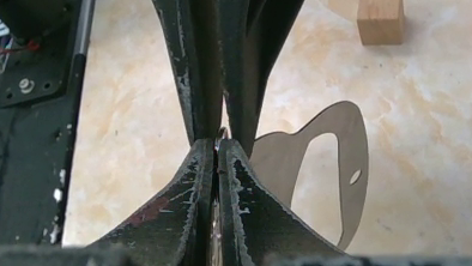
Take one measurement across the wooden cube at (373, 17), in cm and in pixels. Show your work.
Physical span ≈ 3.1 cm
Opposite edges: (357, 17), (403, 17)
Span in pixels = 403 − 357 = 46 px
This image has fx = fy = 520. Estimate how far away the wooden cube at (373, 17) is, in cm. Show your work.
Distance from the camera = focal length × physical span / span in pixels = 520 × 3.1 / 46 = 35.0 cm
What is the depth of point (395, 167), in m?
0.334
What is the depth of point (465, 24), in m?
0.379
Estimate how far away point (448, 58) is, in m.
0.368
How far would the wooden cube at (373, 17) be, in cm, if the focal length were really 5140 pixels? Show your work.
Distance from the camera = focal length × physical span / span in pixels = 5140 × 3.1 / 46 = 346.4 cm
